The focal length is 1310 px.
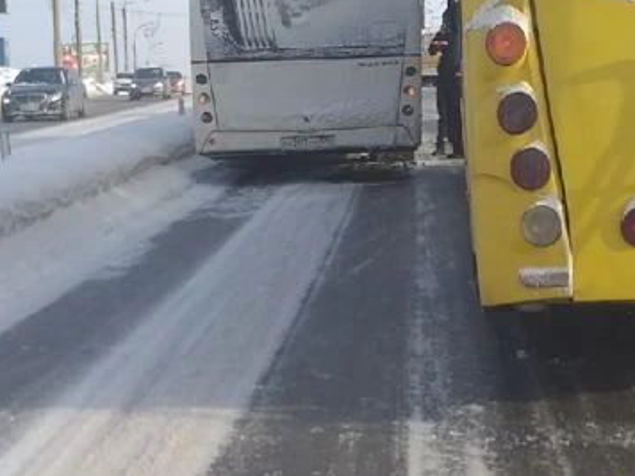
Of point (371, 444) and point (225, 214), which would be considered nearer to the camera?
point (371, 444)

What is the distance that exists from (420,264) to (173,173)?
9752 millimetres

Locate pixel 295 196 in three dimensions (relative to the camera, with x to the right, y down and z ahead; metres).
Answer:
(-0.28, -0.52, 16.33)

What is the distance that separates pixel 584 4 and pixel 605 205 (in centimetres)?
83

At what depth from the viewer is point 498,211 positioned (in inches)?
215

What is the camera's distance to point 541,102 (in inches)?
209

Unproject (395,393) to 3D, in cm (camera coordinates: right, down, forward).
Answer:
(39, 78, 662)

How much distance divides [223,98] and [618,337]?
10.6 metres

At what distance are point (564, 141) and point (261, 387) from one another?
225cm

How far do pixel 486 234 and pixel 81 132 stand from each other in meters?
20.7

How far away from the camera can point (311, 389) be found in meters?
6.68

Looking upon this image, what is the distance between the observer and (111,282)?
10119 mm

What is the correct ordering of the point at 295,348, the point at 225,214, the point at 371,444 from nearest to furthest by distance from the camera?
the point at 371,444 → the point at 295,348 → the point at 225,214

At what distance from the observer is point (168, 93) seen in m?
73.7

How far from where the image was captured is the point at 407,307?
887 centimetres

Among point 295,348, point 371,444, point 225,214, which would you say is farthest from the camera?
point 225,214

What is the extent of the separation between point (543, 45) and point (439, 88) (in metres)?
12.7

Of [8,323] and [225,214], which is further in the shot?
[225,214]

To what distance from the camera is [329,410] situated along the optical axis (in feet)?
20.7

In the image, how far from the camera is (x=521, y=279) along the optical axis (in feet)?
17.9

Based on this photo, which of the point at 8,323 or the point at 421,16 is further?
the point at 421,16

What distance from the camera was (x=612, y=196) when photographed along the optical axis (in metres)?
5.33

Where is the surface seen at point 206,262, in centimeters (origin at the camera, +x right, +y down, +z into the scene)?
(-93, 21, 1097)
